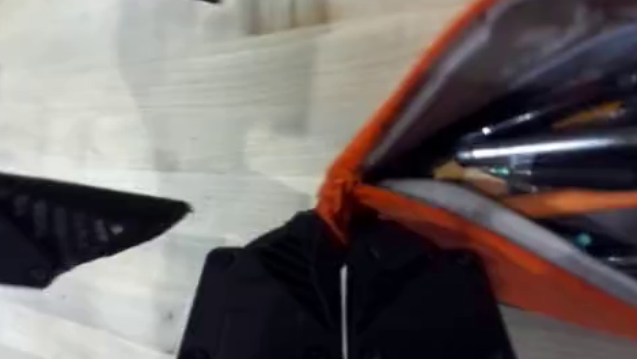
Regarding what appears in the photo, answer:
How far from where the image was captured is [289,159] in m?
0.314

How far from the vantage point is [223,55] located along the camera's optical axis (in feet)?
1.146

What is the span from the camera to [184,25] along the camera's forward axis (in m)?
0.373

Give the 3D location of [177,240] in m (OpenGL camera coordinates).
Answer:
(-0.105, -0.045, -0.374)

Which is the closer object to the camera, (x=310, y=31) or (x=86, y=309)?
(x=310, y=31)

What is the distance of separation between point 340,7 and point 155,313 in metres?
0.264

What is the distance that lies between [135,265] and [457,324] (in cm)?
33.8

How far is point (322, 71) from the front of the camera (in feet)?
0.987

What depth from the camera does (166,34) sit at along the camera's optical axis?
1.261 feet

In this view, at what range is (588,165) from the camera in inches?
7.68

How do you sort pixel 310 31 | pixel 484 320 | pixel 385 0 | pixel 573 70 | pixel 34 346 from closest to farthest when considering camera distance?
pixel 484 320
pixel 573 70
pixel 385 0
pixel 310 31
pixel 34 346

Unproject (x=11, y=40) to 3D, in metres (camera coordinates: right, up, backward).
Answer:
(-0.315, 0.143, -0.526)

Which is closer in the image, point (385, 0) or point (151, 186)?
point (385, 0)

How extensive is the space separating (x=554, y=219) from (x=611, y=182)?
0.086 ft

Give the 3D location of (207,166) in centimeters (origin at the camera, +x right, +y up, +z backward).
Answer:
(-7.9, 0.9, -35.7)

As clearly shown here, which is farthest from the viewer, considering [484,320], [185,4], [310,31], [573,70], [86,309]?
[86,309]

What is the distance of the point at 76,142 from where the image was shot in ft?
1.486

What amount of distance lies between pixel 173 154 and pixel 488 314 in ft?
0.996

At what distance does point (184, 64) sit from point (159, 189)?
0.316ft

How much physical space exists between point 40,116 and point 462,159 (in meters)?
0.434

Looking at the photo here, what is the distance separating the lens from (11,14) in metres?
0.526

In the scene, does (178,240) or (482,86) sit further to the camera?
(178,240)

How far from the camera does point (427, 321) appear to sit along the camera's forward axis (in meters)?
0.120
